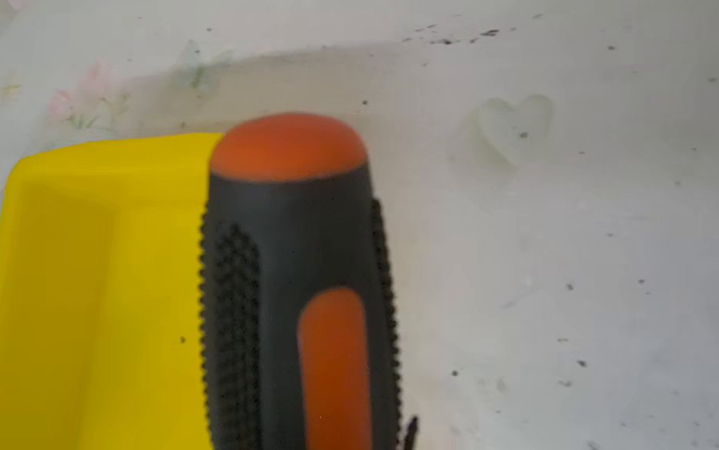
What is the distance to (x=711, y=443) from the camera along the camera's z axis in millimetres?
215

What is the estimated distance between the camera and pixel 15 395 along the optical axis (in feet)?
0.857

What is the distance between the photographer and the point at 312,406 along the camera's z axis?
7.4 centimetres

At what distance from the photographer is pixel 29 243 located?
0.264 meters

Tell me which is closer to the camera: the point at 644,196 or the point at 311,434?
the point at 311,434

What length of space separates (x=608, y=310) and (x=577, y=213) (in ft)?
0.130

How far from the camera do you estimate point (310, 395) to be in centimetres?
7.4

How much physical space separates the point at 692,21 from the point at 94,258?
0.328 m

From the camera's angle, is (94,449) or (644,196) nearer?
(644,196)

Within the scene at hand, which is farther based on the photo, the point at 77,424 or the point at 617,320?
the point at 77,424

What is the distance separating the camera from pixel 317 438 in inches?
2.95

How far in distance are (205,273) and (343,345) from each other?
0.023m

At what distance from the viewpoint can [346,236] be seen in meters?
0.074

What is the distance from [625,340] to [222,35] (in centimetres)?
27.1

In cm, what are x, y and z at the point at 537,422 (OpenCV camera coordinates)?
(7.3, 7.6, 23.5)

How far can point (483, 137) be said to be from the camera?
0.260 metres

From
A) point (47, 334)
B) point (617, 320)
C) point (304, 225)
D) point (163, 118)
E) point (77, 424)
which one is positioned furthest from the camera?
point (163, 118)

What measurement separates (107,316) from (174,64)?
158 mm

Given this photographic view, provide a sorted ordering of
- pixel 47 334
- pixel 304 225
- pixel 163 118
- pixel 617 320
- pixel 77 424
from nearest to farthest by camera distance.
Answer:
pixel 304 225 → pixel 617 320 → pixel 47 334 → pixel 77 424 → pixel 163 118

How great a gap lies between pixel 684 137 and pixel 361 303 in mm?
212

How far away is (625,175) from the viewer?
0.779ft

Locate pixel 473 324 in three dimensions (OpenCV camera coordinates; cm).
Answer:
(5.0, 4.1, 24.9)

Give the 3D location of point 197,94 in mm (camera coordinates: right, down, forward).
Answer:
(-107, -79, 326)
